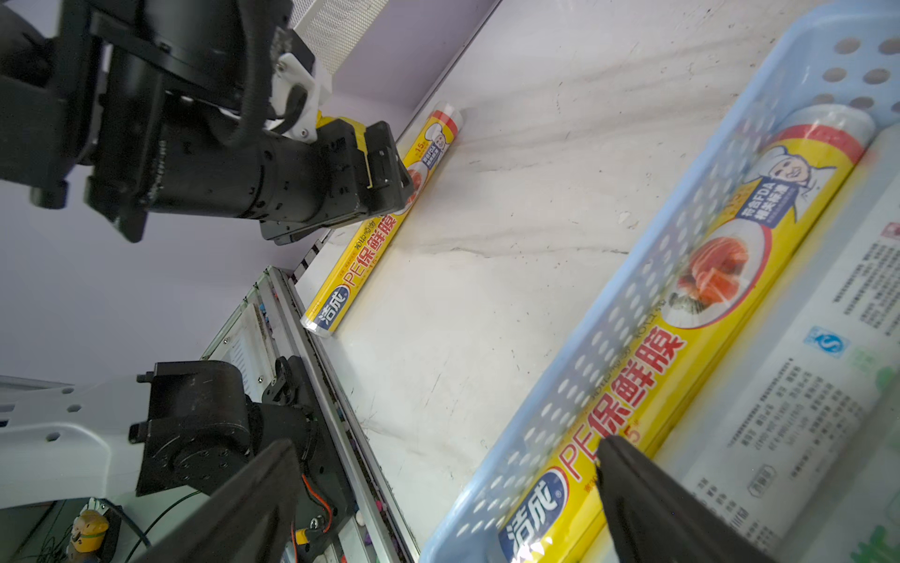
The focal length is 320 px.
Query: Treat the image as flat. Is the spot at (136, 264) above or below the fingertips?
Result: above
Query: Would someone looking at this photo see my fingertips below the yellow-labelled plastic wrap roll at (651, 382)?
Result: yes
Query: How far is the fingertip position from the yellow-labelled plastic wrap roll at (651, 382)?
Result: 13.2 centimetres
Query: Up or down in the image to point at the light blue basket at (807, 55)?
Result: up
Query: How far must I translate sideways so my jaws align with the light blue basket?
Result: 19.0 centimetres right
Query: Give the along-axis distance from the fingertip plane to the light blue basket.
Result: 13.5 centimetres
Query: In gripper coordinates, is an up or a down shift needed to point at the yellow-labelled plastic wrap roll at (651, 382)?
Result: down
